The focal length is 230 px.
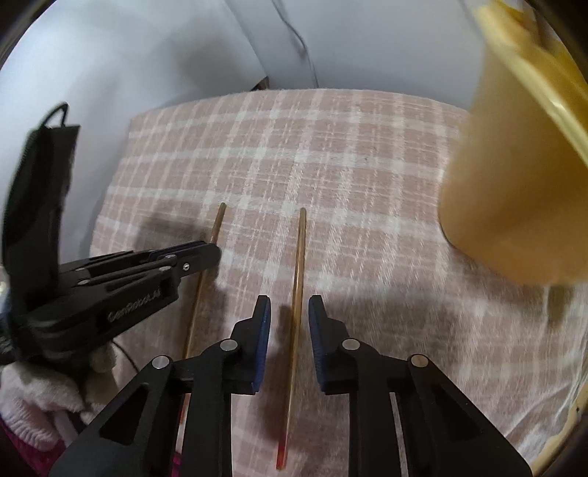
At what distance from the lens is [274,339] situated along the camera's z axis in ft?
0.491

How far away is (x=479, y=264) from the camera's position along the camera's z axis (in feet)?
0.387

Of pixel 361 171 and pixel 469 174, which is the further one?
pixel 361 171

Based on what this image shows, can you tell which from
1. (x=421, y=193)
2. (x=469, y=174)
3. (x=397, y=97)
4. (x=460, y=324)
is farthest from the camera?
(x=397, y=97)

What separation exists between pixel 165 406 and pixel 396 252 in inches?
5.87

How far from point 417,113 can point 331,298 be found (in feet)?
0.577

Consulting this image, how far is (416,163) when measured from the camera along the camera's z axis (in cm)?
14.7

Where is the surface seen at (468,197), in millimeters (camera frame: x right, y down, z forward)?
(94, -24, 90)

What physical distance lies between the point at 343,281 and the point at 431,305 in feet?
0.210

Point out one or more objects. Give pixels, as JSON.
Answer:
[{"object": "white knitted glove", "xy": [41, 386]}]

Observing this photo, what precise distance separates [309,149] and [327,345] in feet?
0.500

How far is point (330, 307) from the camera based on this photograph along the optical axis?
0.474ft

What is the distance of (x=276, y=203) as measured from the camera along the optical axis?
174 mm

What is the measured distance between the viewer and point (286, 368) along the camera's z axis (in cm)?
14.1

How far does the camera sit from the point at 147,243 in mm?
211

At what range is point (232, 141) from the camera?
0.203 meters

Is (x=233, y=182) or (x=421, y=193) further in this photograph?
(x=233, y=182)

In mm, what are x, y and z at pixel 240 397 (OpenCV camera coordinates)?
(-39, 121, 146)
